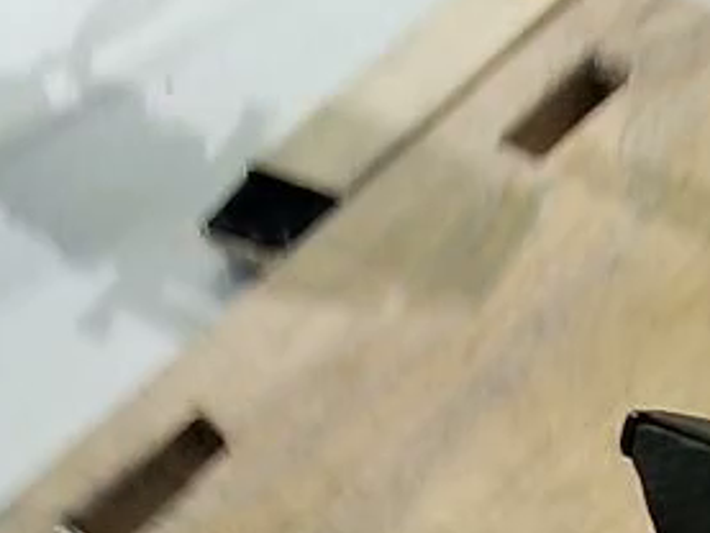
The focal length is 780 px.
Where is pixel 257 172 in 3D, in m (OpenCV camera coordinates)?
(-0.028, -0.026, 0.226)

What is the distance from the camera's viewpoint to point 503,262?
0.182 meters

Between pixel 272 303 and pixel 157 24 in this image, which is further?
pixel 157 24

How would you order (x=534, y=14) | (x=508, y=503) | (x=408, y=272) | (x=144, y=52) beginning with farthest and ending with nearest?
(x=144, y=52) > (x=534, y=14) > (x=408, y=272) > (x=508, y=503)

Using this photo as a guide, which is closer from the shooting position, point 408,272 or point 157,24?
point 408,272

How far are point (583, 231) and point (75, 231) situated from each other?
158 millimetres

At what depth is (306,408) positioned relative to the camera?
16.7 cm

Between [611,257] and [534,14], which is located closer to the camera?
[611,257]

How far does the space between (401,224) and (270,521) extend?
81 millimetres

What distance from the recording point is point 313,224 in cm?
20.8

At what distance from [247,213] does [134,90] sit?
0.103 meters

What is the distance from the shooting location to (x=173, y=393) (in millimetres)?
177

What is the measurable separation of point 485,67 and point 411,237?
6.3 cm

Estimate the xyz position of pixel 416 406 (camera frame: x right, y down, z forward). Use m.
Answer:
(0.013, 0.029, 0.162)

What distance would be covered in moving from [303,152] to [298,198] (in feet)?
0.055

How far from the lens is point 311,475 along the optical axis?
0.515 ft

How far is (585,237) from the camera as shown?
0.182 metres

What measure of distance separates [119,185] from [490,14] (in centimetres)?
12.7

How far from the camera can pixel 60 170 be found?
0.274 metres

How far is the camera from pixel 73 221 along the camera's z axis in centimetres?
25.6

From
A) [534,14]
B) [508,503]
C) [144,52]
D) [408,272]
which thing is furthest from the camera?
[144,52]

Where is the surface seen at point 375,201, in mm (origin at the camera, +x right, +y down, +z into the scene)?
(5, -16, 203)

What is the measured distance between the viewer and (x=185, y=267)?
0.763 ft
